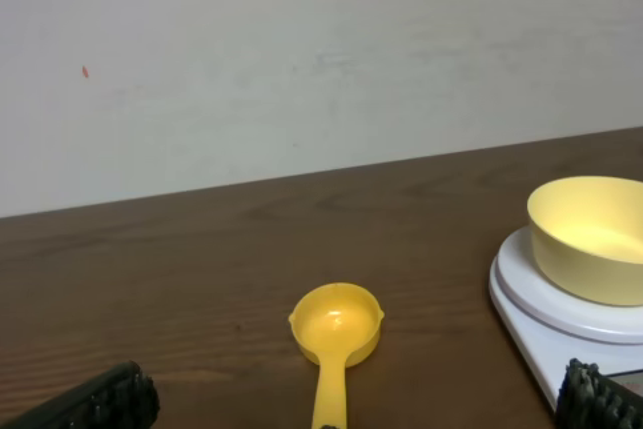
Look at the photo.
### Turned upside down by a half turn, would the image show the pale yellow bowl located at x=621, y=239 in its left half?
A) yes B) no
A) yes

### For someone looking through this camera's viewfinder, is the pale yellow bowl located at x=621, y=239 on their right or left?
A) right B) left
A) right

